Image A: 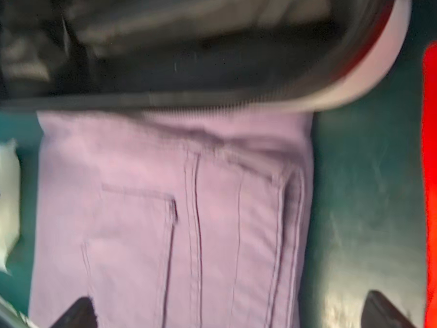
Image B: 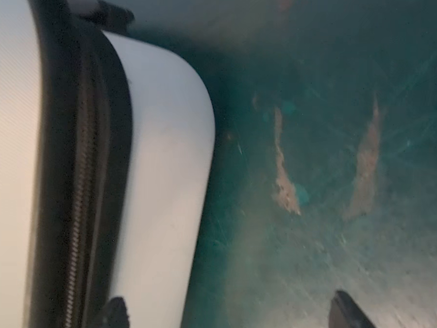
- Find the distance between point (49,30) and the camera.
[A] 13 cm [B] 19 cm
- A
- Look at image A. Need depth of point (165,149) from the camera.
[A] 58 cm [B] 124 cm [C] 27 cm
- C
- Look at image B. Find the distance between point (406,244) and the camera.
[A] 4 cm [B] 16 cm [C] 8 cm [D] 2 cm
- B
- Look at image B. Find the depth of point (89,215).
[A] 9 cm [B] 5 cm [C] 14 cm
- C
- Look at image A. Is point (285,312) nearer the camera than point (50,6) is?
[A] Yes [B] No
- A
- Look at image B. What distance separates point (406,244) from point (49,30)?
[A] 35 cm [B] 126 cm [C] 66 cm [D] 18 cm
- D
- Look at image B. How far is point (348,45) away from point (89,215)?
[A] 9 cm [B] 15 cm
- B
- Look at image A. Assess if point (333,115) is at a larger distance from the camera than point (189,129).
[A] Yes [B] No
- B
